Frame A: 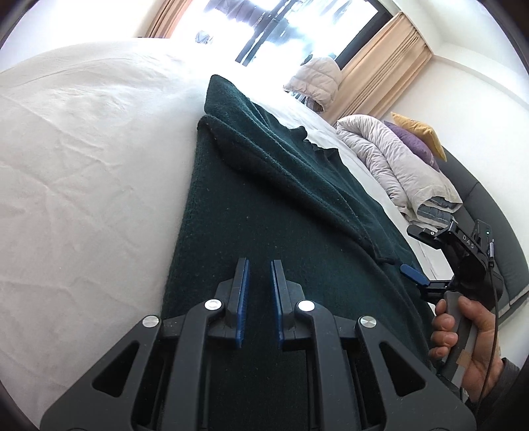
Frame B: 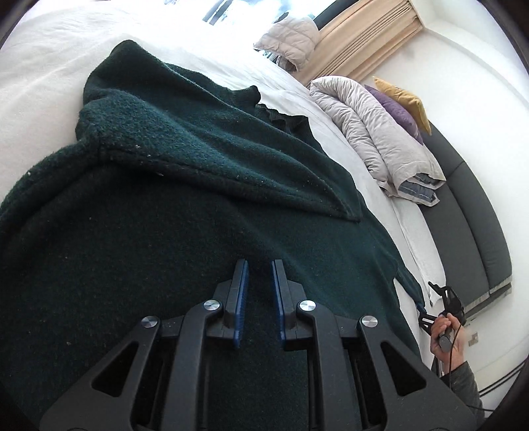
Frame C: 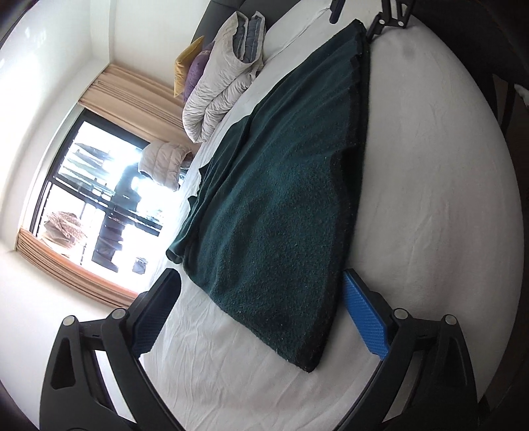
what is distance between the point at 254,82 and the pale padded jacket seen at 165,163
That's roughly 1.714 m.

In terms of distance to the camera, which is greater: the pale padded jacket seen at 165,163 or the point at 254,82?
I think the pale padded jacket seen at 165,163.

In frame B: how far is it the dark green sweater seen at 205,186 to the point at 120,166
I get 0.057 m.

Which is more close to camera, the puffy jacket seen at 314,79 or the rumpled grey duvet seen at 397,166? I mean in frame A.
Looks like the rumpled grey duvet.

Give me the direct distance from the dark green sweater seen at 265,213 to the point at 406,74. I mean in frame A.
That's roughly 3.186 m.

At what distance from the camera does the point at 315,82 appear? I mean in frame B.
1.182 m or so.

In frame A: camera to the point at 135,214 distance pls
About 0.100 m.

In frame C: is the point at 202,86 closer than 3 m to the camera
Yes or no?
Yes.

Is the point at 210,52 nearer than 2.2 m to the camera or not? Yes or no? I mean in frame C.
Yes.

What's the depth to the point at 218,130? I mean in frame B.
0.180 m.

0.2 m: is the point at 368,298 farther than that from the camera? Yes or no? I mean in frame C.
No.

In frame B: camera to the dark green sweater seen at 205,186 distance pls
The dark green sweater seen at 205,186 sits about 0.130 m away.

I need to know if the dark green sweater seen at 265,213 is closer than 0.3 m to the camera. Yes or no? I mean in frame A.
Yes.

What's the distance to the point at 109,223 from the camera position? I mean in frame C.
About 3.033 m.

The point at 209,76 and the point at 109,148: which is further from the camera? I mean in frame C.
My answer is the point at 109,148.

